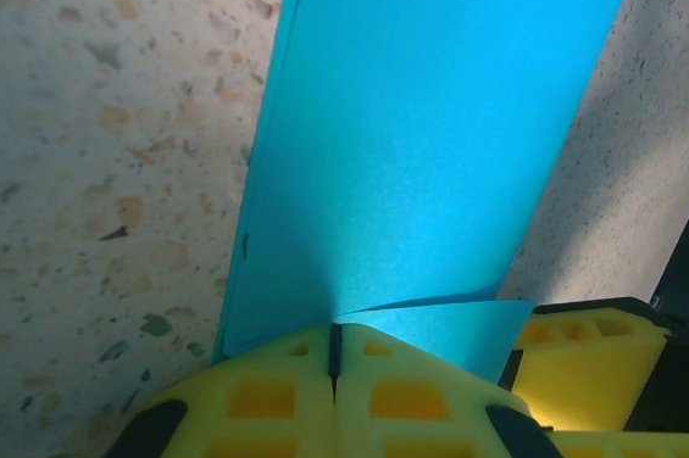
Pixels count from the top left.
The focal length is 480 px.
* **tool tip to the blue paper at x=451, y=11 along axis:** 1.9 centimeters.
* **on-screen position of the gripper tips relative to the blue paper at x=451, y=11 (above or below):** Below.
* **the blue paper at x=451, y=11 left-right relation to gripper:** Right.
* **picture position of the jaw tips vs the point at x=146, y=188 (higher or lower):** Lower.
